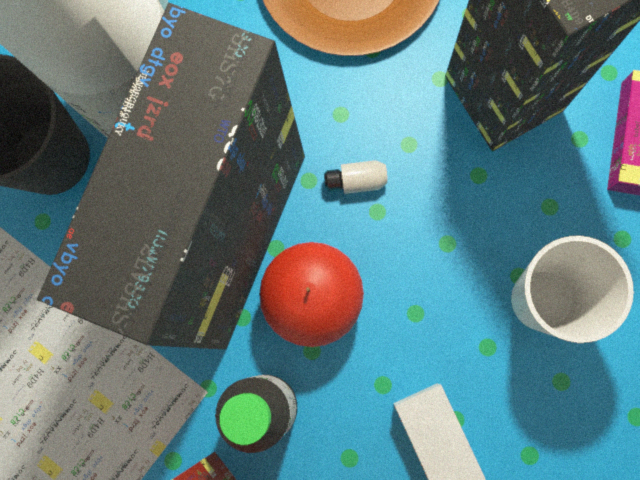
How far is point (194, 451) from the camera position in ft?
1.900

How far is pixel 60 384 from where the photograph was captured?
591 millimetres

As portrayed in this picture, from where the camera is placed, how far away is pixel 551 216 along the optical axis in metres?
0.593

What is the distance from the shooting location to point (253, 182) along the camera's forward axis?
459 mm

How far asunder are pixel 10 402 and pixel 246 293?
20.0cm

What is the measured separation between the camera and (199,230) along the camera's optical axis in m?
0.380

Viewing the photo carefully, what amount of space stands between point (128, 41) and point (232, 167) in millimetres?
101

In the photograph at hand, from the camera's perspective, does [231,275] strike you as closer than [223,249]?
No

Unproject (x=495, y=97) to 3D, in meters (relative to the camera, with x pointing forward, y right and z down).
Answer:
(0.529, 0.120, -0.098)

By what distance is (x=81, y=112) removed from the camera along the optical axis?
510mm

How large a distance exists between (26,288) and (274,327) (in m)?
0.208

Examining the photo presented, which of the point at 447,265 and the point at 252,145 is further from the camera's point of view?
the point at 447,265

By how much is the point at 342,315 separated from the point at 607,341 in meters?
0.206

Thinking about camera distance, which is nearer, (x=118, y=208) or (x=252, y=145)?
(x=118, y=208)

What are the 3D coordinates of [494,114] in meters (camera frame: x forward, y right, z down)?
(0.550, 0.124, -0.089)

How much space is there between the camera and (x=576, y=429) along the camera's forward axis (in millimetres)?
568

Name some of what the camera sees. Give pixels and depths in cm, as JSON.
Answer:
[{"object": "bottle", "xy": [256, 413], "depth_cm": 47.1}, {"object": "cup", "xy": [574, 290], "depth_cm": 57.2}]

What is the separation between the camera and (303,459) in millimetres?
574
